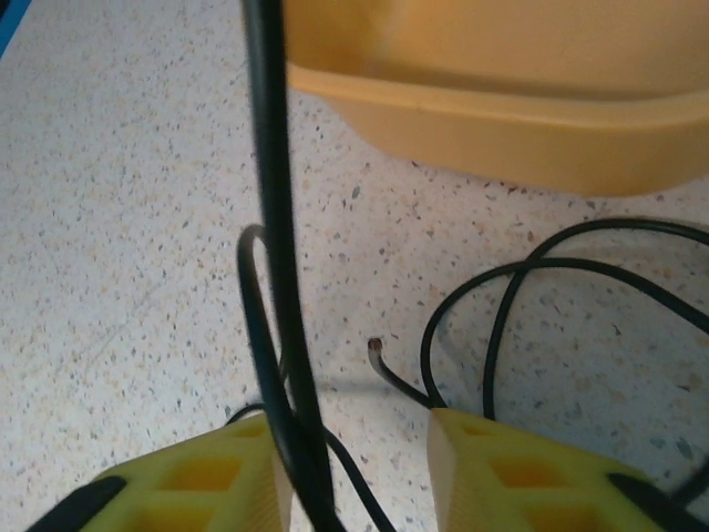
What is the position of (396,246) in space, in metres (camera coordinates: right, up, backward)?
(0.015, 0.009, -0.167)

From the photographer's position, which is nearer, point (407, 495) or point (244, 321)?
point (407, 495)

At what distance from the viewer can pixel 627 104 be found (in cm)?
8.1

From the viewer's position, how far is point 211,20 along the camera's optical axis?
0.26 meters

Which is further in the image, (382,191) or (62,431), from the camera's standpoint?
(62,431)

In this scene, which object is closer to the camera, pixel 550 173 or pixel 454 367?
pixel 550 173

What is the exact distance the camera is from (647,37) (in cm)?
14.3

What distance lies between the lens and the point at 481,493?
0.06 metres

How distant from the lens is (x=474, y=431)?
0.08 m

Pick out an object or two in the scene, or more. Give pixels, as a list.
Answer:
- thin black wire (270, 222)

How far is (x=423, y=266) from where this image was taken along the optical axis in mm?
160

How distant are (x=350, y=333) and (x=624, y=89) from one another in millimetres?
126

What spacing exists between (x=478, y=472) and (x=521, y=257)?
0.313 feet

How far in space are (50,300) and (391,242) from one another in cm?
21.1

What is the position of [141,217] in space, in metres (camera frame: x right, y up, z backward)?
(-0.117, 0.029, -0.236)

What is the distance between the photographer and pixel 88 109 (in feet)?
0.95

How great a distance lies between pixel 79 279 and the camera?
0.802ft

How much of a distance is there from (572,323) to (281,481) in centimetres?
9.8
